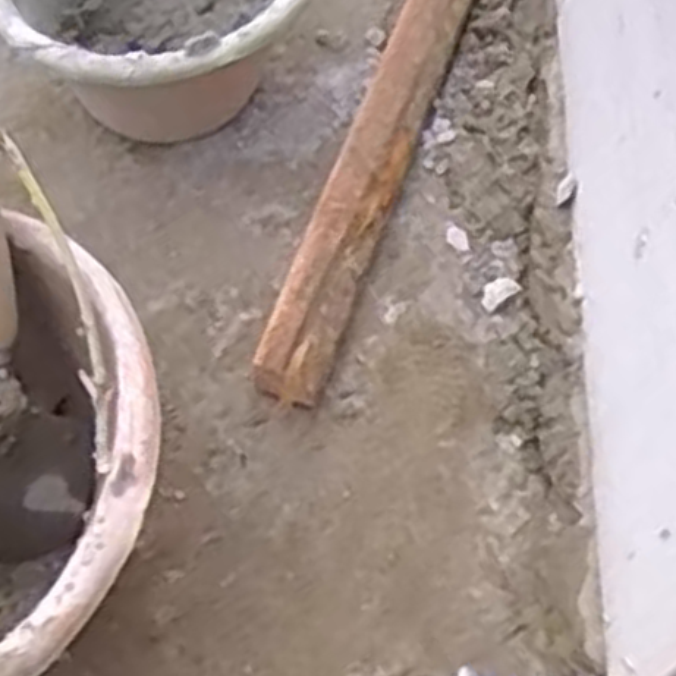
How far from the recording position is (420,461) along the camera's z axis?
2.767 feet

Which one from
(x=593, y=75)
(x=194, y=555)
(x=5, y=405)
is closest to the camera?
(x=5, y=405)

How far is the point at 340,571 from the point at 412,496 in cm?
7.6

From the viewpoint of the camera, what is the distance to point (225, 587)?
31.02 inches

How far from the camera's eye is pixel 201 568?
79.1 centimetres

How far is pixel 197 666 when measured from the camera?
2.496ft

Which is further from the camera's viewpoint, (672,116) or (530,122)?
(530,122)

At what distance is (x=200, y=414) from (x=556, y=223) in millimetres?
320

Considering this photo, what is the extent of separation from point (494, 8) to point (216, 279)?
1.268 ft

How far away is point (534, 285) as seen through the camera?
0.904m

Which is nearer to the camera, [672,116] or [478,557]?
[672,116]

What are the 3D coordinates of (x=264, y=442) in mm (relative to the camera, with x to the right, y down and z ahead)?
(-55, 75, 840)

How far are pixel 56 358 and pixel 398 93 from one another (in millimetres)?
379

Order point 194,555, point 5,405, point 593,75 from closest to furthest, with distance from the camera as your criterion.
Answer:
point 5,405, point 194,555, point 593,75

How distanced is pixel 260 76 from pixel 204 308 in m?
0.229

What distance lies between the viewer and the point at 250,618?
0.781 metres

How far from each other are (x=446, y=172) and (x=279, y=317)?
223 millimetres

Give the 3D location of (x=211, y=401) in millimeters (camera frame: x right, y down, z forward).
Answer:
(-95, 46, 850)

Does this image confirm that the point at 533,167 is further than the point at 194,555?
Yes

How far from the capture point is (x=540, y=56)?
102.3 centimetres

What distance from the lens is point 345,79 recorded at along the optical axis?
0.999 metres

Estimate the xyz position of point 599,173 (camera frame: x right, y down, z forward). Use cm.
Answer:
(19.7, -12.5, 85.3)

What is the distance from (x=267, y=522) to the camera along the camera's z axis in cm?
81.3
